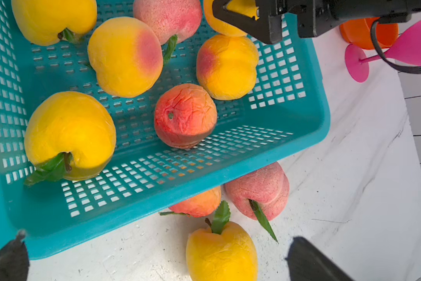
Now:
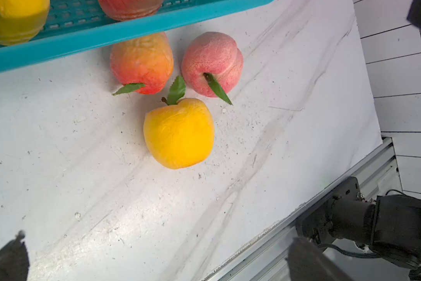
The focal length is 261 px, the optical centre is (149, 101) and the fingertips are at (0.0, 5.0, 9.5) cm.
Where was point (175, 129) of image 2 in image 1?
[220, 268]
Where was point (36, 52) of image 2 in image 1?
[106, 222]
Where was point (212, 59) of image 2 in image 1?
[258, 190]
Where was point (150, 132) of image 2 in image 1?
[193, 263]
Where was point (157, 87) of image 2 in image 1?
[203, 215]
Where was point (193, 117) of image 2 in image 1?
[238, 256]
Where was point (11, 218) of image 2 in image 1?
out of view
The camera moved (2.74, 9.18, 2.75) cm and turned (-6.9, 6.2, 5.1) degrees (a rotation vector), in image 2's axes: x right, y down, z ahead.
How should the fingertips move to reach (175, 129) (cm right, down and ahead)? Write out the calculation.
In image 1: (220, 268)
Lens distortion: small, but non-square pixels can throw off triangulation
Estimated depth ≈ 25.4 cm
Right of the camera = (x - centre x) · depth / focal length = (175 - 149) · 25.4 / 261 = 2.5 cm
Down from the camera = (y - centre y) · depth / focal length = (129 - 101) · 25.4 / 261 = 2.7 cm
Offset = (right, down, depth) - fingertips = (2.5, 2.7, 25.4) - (0.0, 5.0, 9.5) = (2.5, -2.3, 15.9) cm
Would closing now pinch that exact spot? no
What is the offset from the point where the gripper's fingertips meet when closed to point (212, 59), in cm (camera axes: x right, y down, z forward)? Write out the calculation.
In image 1: (258, 190)
Lens distortion: small, but non-square pixels can throw off triangulation
Estimated depth ≈ 29.1 cm
Right of the camera ≈ 7.0 cm
Down from the camera ≈ -4.3 cm
Offset = (right, down, depth) - fingertips = (7.0, -4.3, 29.1) - (0.0, 5.0, 9.5) = (7.0, -9.3, 19.6) cm
Would closing now pinch that exact spot? no
